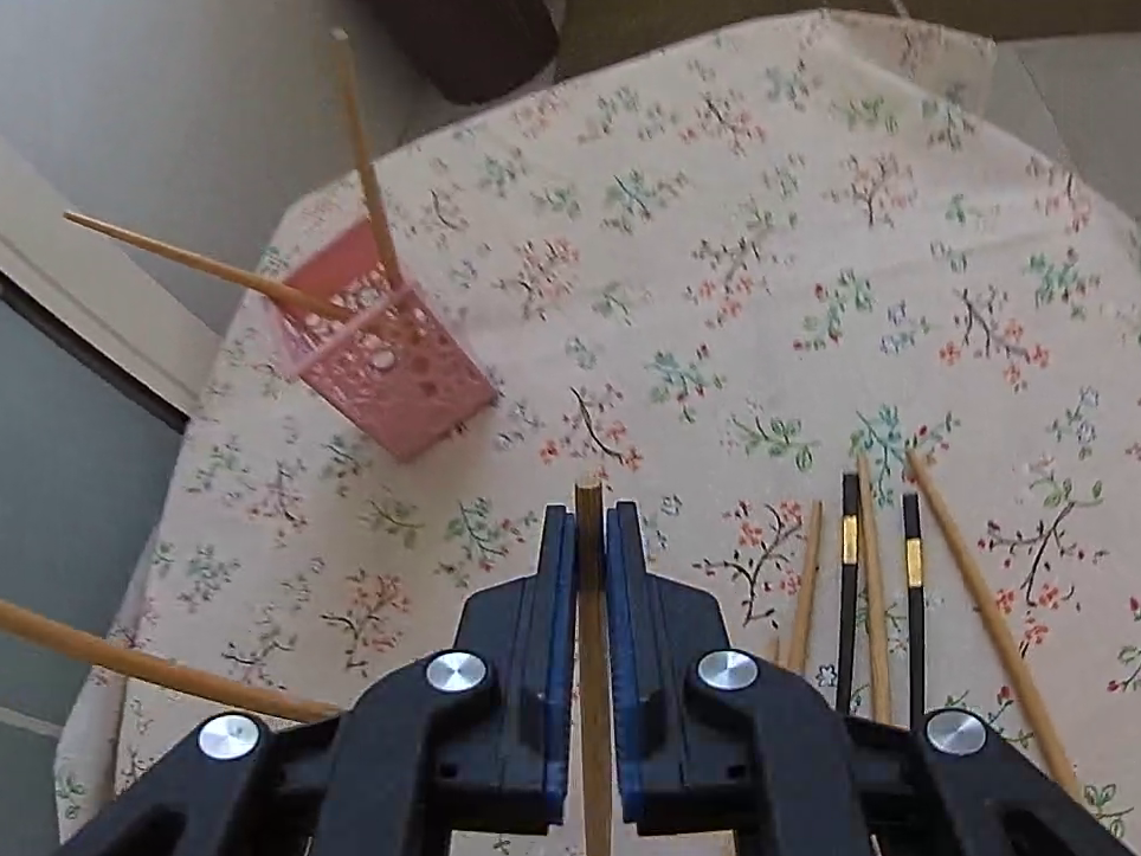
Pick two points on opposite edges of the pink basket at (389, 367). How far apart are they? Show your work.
Real size ≈ 11.9 cm
Edge pixels: (303, 264), (437, 439)
Size in the image = sqrt((437 - 303)^2 + (439 - 264)^2) = 220 px
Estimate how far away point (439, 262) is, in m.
0.47
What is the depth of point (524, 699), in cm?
7.5
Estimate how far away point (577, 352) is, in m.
0.40
